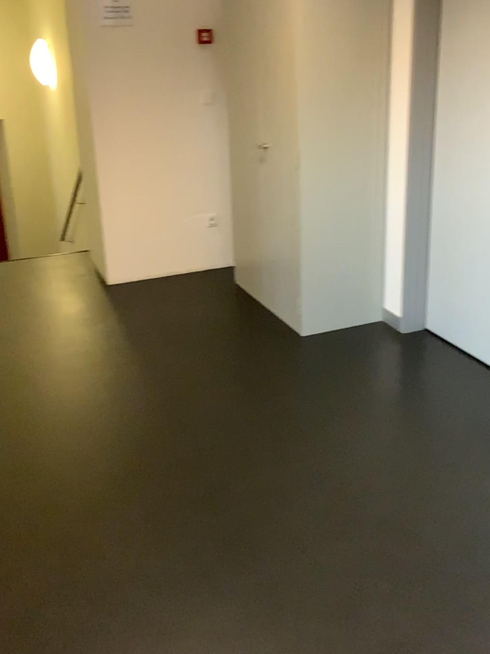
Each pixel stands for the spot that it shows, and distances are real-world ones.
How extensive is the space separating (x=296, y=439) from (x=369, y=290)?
1332 mm

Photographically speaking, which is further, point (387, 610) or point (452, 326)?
point (452, 326)

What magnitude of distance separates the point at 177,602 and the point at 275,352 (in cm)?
180

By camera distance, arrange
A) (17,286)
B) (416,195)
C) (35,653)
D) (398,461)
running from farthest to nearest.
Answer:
1. (17,286)
2. (416,195)
3. (398,461)
4. (35,653)

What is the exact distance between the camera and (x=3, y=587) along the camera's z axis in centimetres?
239

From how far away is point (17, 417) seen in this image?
11.0 feet

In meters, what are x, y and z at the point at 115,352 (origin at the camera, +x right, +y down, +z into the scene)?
(-0.65, 0.12, 3.98)

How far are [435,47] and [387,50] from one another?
0.24 meters

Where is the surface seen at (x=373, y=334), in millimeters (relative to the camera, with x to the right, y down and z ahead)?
(681, 38, 4090)

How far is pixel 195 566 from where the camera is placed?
2.45 m

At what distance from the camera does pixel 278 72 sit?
12.3 ft

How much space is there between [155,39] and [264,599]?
346cm

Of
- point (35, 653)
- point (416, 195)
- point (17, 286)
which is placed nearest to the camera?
point (35, 653)

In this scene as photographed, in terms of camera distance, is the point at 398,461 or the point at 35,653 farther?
the point at 398,461

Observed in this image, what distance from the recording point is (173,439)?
3163 millimetres

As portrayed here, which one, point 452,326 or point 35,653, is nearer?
point 35,653

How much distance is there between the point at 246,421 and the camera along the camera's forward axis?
3.29m

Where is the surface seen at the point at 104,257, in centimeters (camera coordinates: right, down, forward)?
(-88, -44, 490)

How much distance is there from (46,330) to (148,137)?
1382 mm

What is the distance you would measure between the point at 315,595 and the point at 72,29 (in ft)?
11.7

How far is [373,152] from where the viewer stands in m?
3.90

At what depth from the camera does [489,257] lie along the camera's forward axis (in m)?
3.53

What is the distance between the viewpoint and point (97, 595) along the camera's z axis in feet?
7.68
